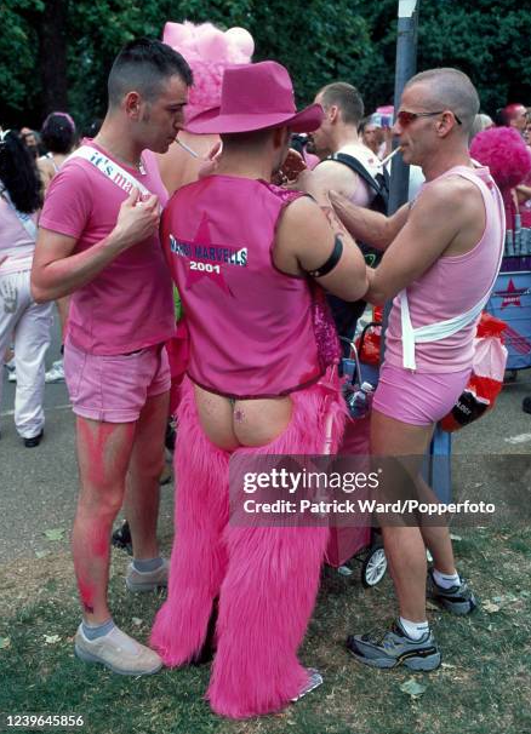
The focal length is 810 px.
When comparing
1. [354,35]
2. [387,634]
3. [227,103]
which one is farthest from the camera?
[354,35]

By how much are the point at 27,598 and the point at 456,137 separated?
253 cm

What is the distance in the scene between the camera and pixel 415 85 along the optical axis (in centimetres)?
264

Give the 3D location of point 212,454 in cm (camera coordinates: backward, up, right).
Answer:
(-267, -29, -17)

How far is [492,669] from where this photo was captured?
9.65 feet

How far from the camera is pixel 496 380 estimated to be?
325 centimetres

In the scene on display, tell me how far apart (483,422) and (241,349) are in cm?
346

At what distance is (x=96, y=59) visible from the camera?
1662 centimetres

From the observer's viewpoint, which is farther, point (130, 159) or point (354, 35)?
point (354, 35)

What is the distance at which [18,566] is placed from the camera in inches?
147

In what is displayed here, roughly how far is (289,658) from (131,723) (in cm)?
57

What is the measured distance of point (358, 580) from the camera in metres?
3.53

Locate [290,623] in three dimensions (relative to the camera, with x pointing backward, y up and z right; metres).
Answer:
(-2.63, -0.84, 0.08)

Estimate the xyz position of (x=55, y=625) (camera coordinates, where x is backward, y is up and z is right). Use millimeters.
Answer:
(-3253, -1044, -849)

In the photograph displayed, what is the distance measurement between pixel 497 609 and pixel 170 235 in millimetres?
2042

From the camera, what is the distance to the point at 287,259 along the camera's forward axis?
2.34 m

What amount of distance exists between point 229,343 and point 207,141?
1.37 metres

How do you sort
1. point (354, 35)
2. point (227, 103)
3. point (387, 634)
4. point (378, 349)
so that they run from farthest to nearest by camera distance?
point (354, 35)
point (378, 349)
point (387, 634)
point (227, 103)

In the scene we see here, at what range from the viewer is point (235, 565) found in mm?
2598

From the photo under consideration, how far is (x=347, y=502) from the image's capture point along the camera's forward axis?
3123mm

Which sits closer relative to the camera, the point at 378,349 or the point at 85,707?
the point at 85,707

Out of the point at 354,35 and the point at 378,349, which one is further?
the point at 354,35

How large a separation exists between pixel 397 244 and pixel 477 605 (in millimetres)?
1629
